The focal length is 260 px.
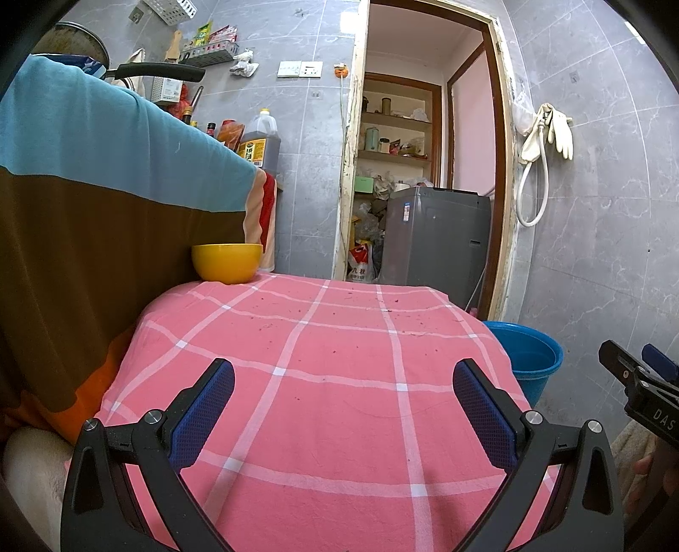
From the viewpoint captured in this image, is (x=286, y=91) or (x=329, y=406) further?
(x=286, y=91)

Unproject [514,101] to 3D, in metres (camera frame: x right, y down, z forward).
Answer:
(0.762, -0.808, 0.727)

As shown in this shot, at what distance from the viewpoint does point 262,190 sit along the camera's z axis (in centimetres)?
62.4

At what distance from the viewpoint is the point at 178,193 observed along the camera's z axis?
29.0 cm

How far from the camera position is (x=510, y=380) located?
226 millimetres

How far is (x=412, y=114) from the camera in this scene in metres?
1.917

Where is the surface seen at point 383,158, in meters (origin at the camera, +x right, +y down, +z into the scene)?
(0.367, -1.103, 2.037)

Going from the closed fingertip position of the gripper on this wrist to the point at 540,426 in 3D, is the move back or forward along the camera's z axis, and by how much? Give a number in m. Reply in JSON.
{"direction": "back", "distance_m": 0.074}

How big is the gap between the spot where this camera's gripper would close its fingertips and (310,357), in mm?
110

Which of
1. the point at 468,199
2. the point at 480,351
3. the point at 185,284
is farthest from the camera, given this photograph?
the point at 468,199

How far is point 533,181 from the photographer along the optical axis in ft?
2.758

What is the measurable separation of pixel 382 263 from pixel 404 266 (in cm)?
41.5

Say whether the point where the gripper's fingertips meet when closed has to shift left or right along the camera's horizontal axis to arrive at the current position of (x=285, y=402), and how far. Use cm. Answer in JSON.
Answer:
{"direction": "left", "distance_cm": 4.1}

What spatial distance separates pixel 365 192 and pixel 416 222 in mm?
805

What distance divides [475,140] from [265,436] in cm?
195.1

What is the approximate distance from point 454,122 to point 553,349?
79.86 inches

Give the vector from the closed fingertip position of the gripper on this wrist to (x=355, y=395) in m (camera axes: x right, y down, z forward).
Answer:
(0.012, 0.051, 0.062)

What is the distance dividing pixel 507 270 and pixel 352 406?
105.7 cm

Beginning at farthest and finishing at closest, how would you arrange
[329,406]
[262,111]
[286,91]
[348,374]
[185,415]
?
[286,91] > [262,111] > [348,374] > [329,406] > [185,415]

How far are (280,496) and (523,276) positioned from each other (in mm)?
1195

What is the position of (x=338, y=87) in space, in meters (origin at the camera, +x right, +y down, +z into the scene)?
(-0.009, -0.748, 0.772)

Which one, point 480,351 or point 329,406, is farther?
point 480,351

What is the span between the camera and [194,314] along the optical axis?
0.889 feet

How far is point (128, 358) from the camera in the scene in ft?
0.607

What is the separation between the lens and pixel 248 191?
0.550 meters

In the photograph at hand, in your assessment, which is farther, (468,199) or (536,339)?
(468,199)

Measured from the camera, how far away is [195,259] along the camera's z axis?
398mm
